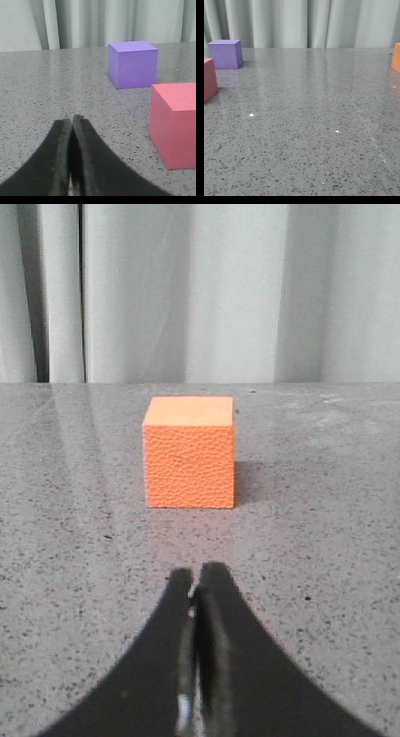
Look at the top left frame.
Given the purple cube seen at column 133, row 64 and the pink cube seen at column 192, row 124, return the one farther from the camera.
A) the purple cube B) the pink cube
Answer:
A) the purple cube
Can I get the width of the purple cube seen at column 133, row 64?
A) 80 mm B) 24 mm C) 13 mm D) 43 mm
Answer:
A) 80 mm
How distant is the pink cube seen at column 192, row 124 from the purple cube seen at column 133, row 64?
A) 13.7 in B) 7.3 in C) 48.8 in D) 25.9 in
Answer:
B) 7.3 in
